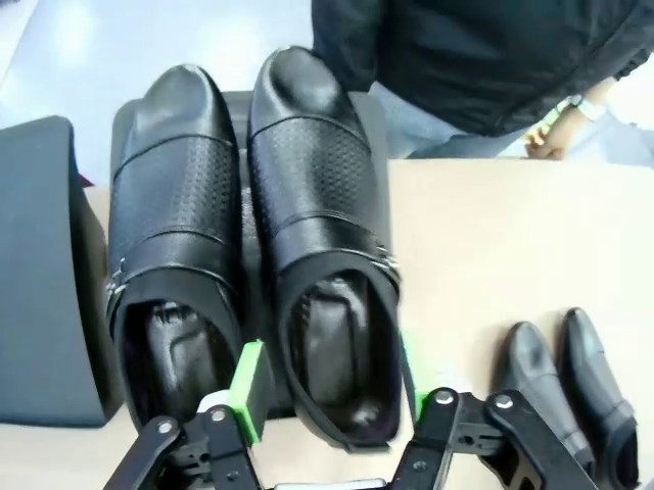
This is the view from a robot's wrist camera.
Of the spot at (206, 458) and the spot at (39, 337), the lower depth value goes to the spot at (206, 458).
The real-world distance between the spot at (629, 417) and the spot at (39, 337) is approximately 23.3in.
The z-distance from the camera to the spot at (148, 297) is 5.9in.
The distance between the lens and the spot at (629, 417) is 11.7in.
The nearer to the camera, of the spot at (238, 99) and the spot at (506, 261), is the spot at (238, 99).
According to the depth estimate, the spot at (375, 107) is 11.3in from the camera.
